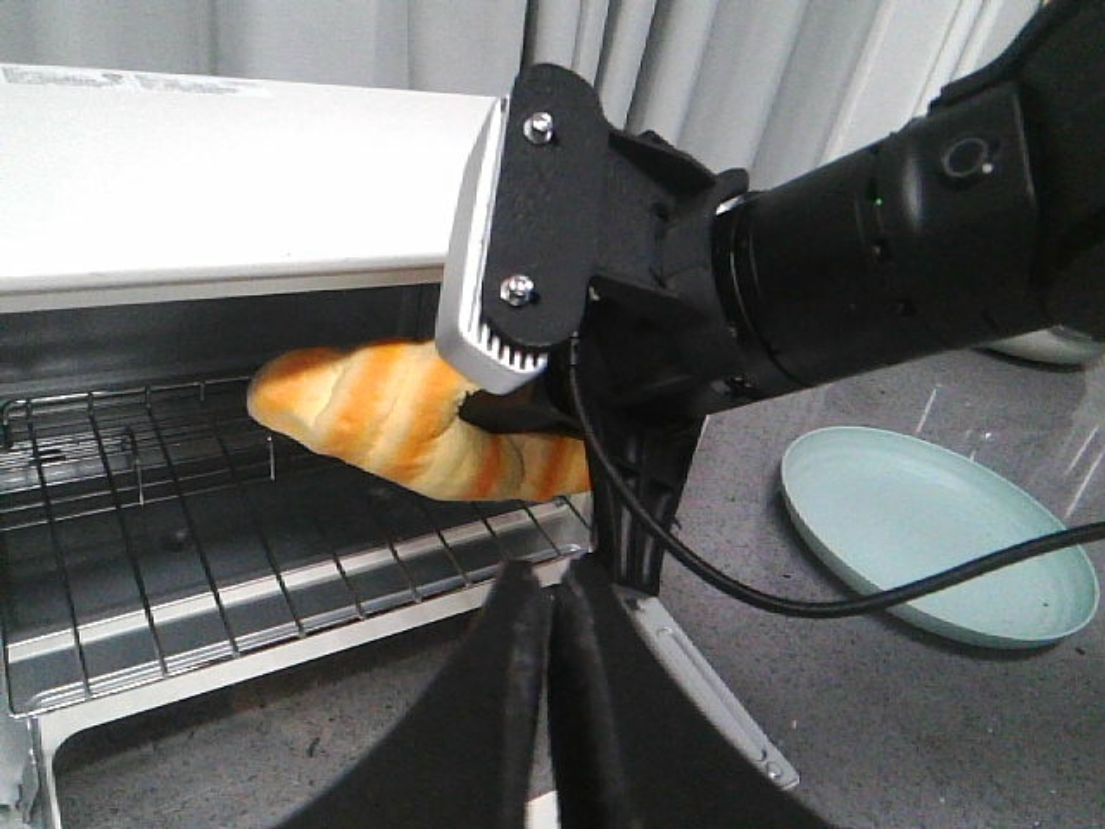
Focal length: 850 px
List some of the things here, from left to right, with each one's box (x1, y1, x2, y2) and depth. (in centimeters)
- white toaster oven: [0, 66, 589, 829], 27.0 cm
- light green plate: [782, 427, 1100, 648], 56.1 cm

